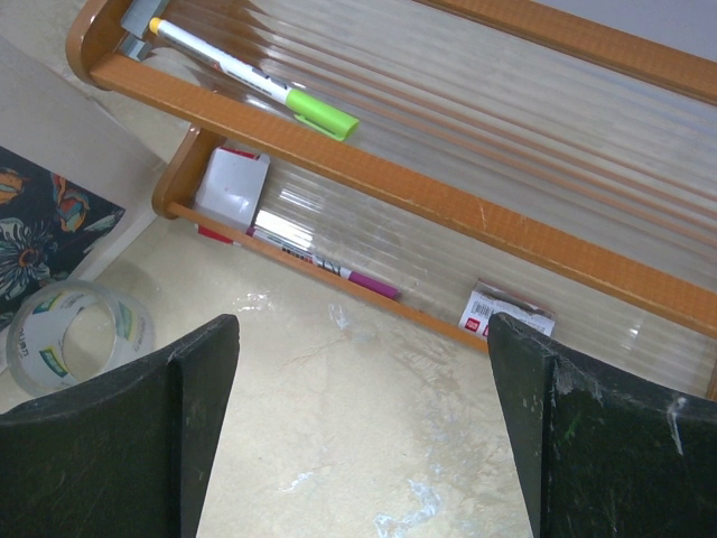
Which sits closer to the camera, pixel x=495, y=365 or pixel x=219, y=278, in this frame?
Pixel x=495, y=365
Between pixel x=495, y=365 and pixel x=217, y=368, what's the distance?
Approx. 8.6 centimeters
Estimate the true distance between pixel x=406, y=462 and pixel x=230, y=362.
Approx. 25.5 centimeters
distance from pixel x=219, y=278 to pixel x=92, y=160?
Approx. 13.3 centimeters
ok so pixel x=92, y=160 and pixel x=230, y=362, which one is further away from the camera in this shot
Pixel x=92, y=160
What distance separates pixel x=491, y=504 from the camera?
Approx. 34.2 centimeters
